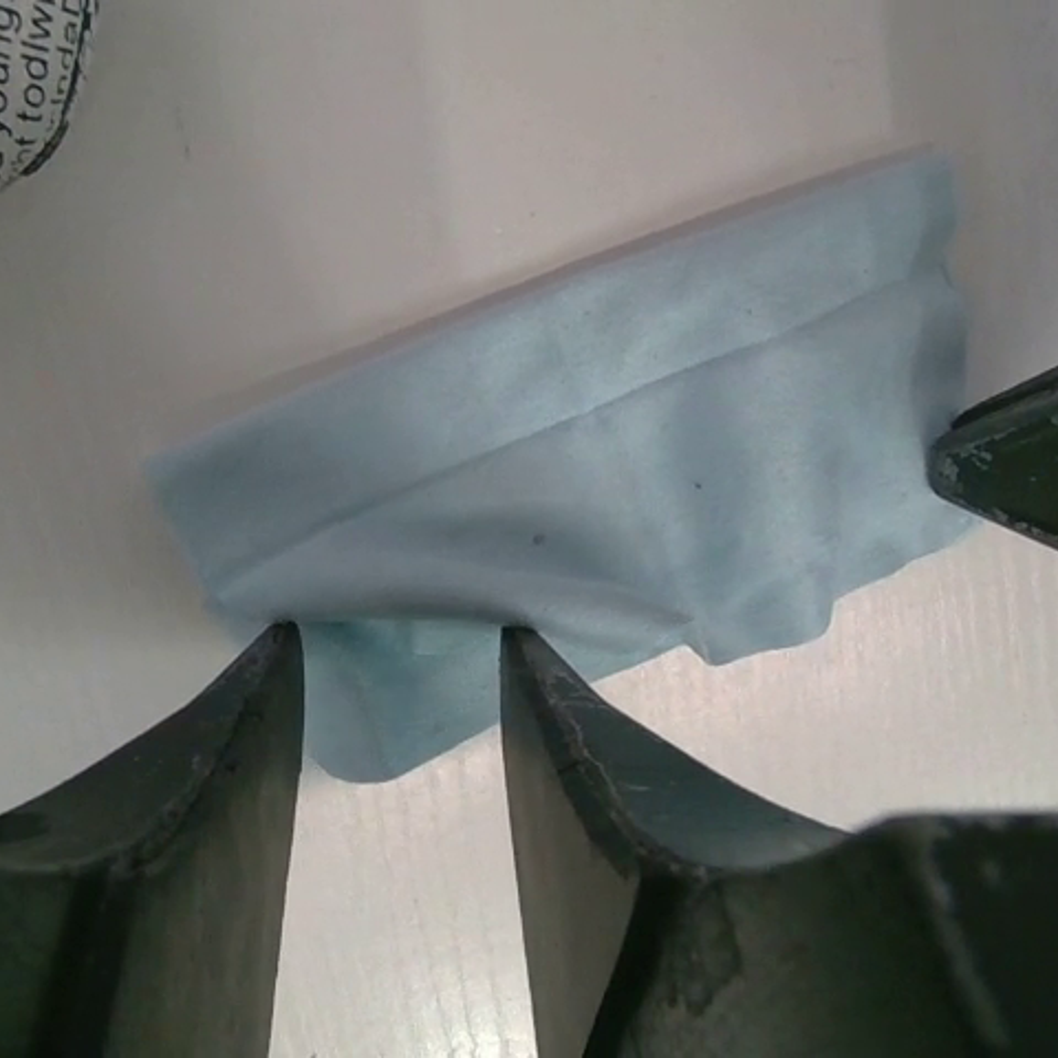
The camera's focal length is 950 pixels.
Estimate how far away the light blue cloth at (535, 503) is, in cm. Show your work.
Physical span ≈ 13.0 cm
Endpoints: (219, 609), (961, 362)
Apparent span = √((961 − 219)² + (609 − 362)²) = 782 px
Depth = focal length × physical span ÷ apparent span = 950 × 13.0 ÷ 782 = 15.8 cm
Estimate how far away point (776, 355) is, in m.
0.152
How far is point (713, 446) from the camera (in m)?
0.154
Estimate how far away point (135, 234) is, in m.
0.141
